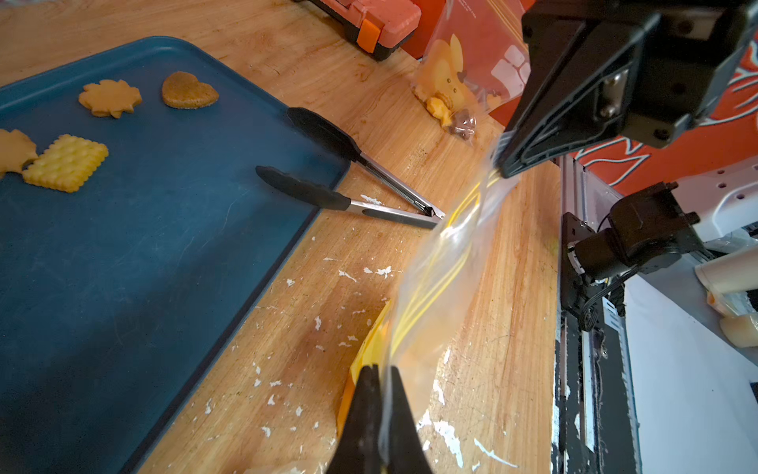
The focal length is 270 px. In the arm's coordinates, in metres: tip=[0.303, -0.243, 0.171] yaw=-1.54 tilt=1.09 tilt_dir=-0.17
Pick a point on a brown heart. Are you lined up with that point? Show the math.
Brown heart: pixel (189, 91)
Where the gripper would land if lowered straight down: (317, 400)
Offset right in the image ~ -0.179 m
Offset up in the image ~ 0.268 m
Image right, in the arm's axes = (cos(yaw), sin(yaw)) = (cos(-1.54), sin(-1.54)) = (0.031, -1.000)
Image up, in the arm's axes = (-sin(yaw), cos(yaw)) = (1.000, 0.031)
Move = offset right * image right + offset up * image up = -0.179 * (0.031, -1.000) + 0.268 * (1.000, 0.031) = (0.262, 0.187) m
Target = tip + move = (0.303, -0.243) + (0.262, 0.187) = (0.565, -0.056) m
Distance to move = sqrt(0.262**2 + 0.187**2) = 0.322 m
Lined up (within 0.02 m)? 0.322 >= 0.02, so no
